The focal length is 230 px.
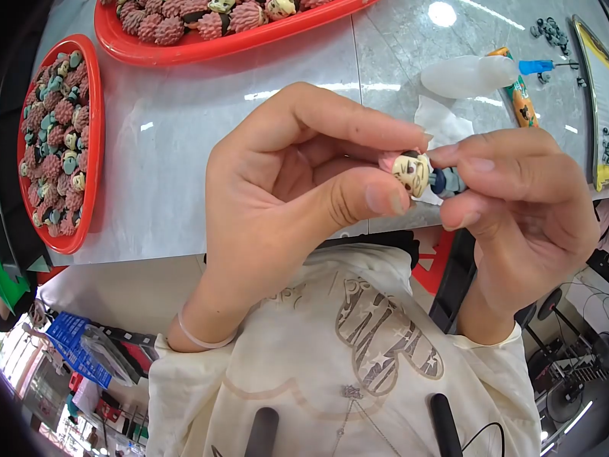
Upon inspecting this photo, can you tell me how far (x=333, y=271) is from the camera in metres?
0.248

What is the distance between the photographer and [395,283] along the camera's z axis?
0.279 m

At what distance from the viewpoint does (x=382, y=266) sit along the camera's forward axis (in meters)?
0.295

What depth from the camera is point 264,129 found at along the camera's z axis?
0.233ft

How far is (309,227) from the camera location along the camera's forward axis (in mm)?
81

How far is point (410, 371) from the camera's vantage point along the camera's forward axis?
151 mm

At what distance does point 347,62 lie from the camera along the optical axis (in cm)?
10.8

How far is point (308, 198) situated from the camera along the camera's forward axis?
0.085 m
